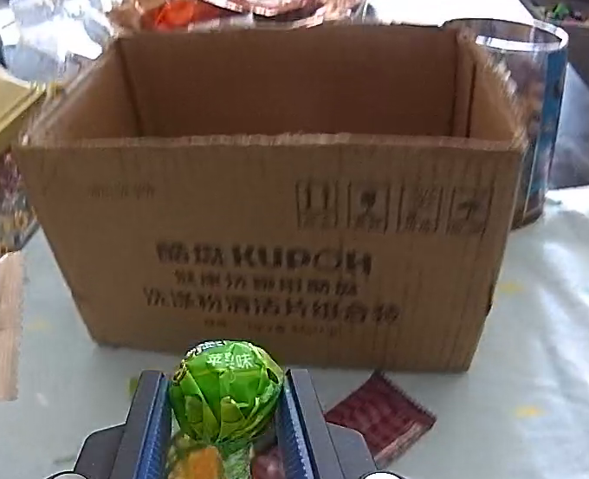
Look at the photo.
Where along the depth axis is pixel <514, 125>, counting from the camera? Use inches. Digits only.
8.2
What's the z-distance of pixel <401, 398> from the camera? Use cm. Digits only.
27.9
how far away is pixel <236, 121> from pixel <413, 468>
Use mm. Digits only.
250
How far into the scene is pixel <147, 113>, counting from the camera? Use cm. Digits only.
36.9
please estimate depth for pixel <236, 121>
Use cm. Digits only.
36.4
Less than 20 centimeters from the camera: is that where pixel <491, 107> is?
Nope.
